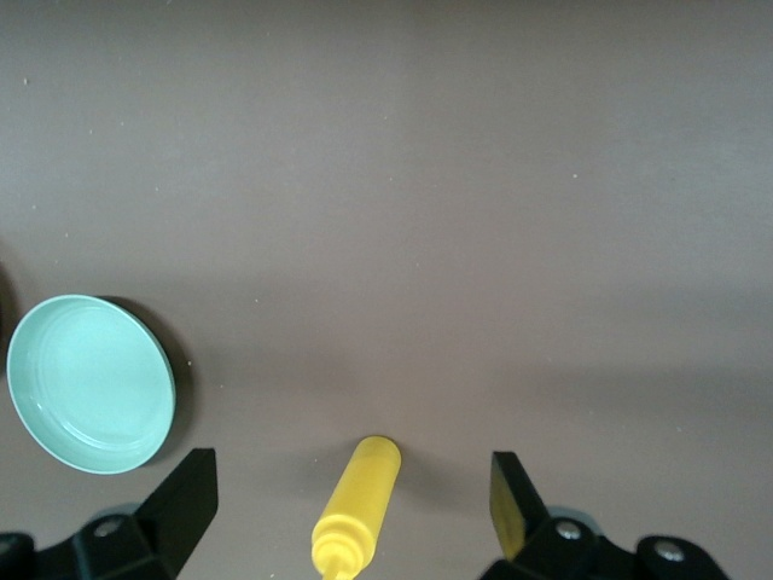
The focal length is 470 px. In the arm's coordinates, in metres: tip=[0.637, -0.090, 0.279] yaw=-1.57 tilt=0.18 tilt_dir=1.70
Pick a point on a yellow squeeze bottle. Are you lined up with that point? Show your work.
Yellow squeeze bottle: at (360, 502)
Going straight down, the gripper lands at: (429, 313)
Gap right in the image ≈ -0.044 m
Gap up in the image ≈ -0.129 m
Image right, in the arm's axes = (cos(yaw), sin(yaw)) = (cos(-1.57), sin(-1.57)) = (0.001, -1.000)
Image up, in the arm's axes = (-sin(yaw), cos(yaw)) = (1.000, 0.001)
Move = gap right * image right + gap up * image up = -0.044 * (0.001, -1.000) + (-0.129) * (1.000, 0.001) = (-0.129, 0.044) m
New position = tip + move = (0.637, -0.090) + (-0.129, 0.044) = (0.508, -0.046) m
Distance to move = sqrt((-0.129)^2 + 0.044^2) = 0.136 m
Lined up (within 0.02 m)? 0.136 >= 0.02, so no
